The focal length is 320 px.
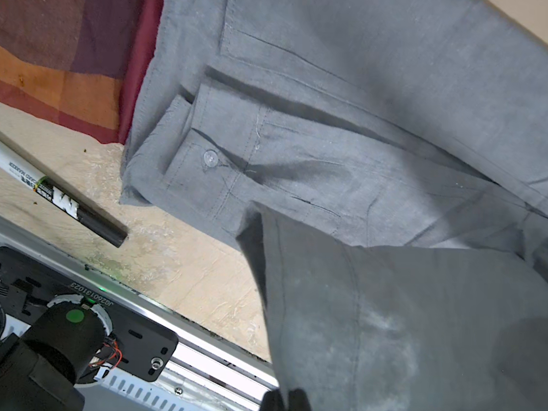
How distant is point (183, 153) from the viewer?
25.1cm

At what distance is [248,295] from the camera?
12.89 inches

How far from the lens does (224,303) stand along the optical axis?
33.3 centimetres

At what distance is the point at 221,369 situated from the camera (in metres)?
0.37

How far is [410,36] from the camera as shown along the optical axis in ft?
0.77

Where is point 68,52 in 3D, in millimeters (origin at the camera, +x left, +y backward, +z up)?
(128, -213, 89)

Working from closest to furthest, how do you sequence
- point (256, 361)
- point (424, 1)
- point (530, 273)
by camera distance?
point (424, 1)
point (530, 273)
point (256, 361)

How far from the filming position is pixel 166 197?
26.6 centimetres

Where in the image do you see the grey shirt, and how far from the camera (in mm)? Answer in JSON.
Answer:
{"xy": [390, 109], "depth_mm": 251}

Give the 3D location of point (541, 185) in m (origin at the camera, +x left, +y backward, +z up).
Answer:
(-0.210, -0.248, 0.014)

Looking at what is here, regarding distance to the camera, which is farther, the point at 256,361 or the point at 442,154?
the point at 256,361

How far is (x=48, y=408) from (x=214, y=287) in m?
0.15

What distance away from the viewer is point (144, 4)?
0.737 ft

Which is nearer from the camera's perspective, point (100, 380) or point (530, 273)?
point (530, 273)

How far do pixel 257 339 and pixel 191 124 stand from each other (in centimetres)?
22.2

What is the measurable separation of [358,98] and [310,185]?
0.07m

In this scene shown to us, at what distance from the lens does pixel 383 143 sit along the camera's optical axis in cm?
25.8

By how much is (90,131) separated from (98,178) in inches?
2.39
